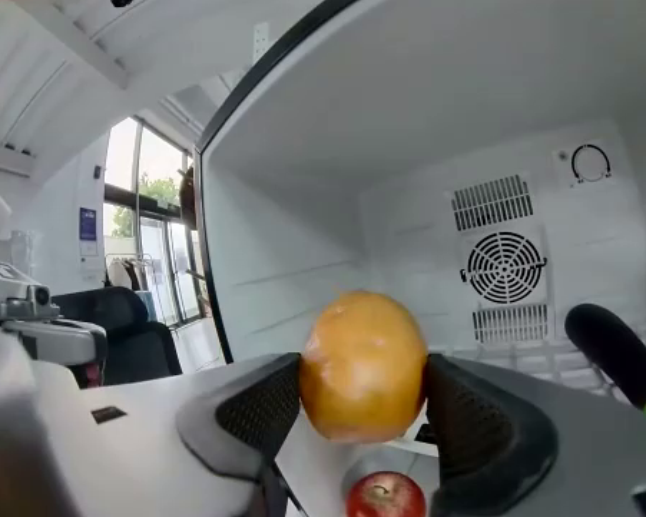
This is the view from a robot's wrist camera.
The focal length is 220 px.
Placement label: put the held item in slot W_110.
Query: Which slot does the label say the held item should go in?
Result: Slot W_110
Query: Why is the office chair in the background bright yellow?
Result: The chair in the background is black, not bright yellow.
Query: From where this photo was taken, how far away is the orange fruit located at (363,364)?
Result: Close to 3.2 in.
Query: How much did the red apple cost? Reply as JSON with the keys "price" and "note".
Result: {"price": null, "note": "The photo can't show what the apple cost."}
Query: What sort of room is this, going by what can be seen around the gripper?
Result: A bright white indoor room with large windows
